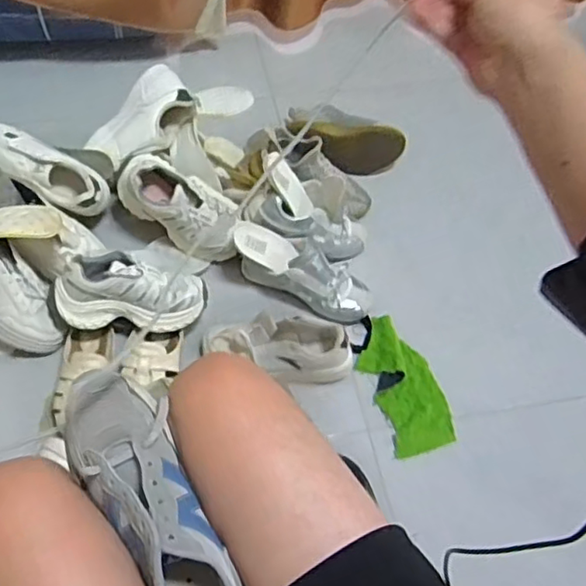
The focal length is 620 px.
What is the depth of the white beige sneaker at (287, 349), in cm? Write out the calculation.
Opposite edges: (201, 346), (354, 354)
Real size across the view ≈ 26.4 cm
Size in pixels = √((354 - 201)² + (354 - 346)²) = 153 px
Depth = focal length × real size / size in pixels = 620 × 26.4 / 153 = 107.0 cm
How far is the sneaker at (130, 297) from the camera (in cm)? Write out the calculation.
Opposite edges: (52, 288), (207, 295)
Real size across the view ≈ 26.3 cm
Size in pixels = √((207 - 52)² + (295 - 288)²) = 155 px
Depth = focal length × real size / size in pixels = 620 × 26.3 / 155 = 105.2 cm
